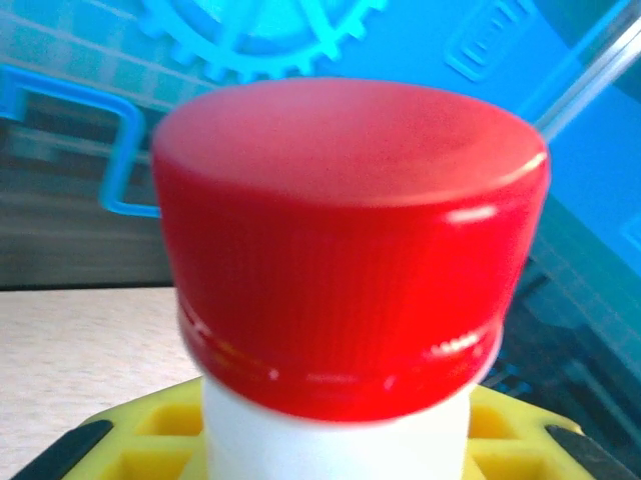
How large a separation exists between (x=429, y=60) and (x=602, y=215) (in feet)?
1.37

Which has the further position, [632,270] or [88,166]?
[632,270]

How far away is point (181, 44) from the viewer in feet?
1.20

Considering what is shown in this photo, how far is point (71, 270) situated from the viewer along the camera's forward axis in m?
0.51

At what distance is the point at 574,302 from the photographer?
2.250 feet

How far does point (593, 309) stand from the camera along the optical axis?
0.66m

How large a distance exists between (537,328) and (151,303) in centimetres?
68.1

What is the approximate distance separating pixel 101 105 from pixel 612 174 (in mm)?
760

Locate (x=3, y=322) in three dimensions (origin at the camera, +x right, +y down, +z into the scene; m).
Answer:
(-0.373, 0.098, 0.454)

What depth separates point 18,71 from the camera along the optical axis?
1.064ft

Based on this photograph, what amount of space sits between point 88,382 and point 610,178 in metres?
0.84

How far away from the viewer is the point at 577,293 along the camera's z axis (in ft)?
2.24

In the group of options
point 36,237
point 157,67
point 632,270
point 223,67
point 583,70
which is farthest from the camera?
point 583,70

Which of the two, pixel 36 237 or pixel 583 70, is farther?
pixel 583 70

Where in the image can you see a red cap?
(351, 251)

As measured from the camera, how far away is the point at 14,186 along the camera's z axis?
395 mm

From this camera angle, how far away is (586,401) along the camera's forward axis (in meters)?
0.66

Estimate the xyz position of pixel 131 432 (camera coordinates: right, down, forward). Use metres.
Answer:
(-0.030, 0.030, 0.060)
